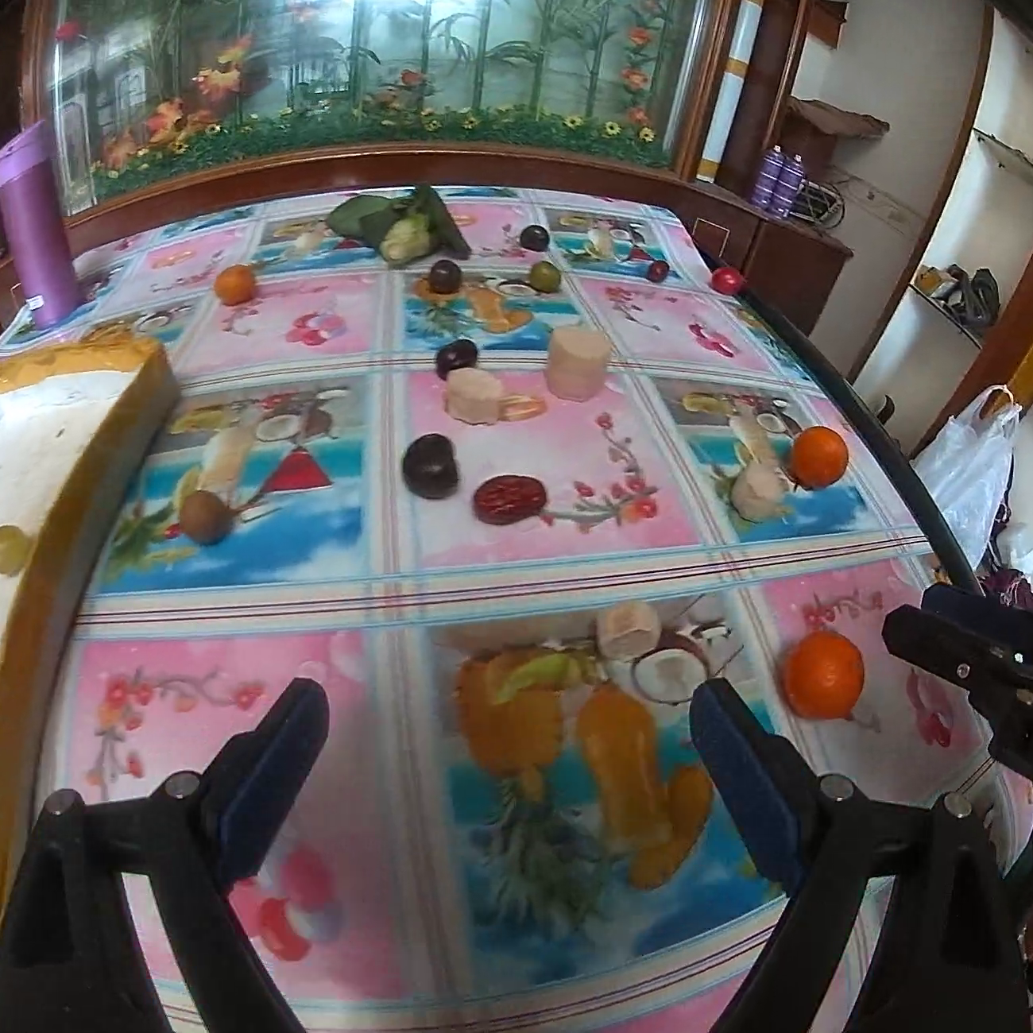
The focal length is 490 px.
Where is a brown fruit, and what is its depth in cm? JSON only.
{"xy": [203, 514], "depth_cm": 16.4}
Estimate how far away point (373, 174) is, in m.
0.888
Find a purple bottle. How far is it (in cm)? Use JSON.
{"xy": [791, 180], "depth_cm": 89.2}
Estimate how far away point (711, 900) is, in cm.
11.8
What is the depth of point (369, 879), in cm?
11.5
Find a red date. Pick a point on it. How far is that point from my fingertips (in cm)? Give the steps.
Where the fingertips would meet: at (506, 674), depth ≈ 13.1 cm
Red date: at (504, 500), depth ≈ 19.0 cm
Ahead = object depth - fingertip depth = 19.0 - 13.1 = 5.9 cm
Right of the fingertips ≈ -0.1 cm
Down from the fingertips ≈ -5.3 cm
Straight-line distance = √(ahead² + right² + down²) = √(5.9² + (-0.1)² + (-5.3)²) = 7.9 cm
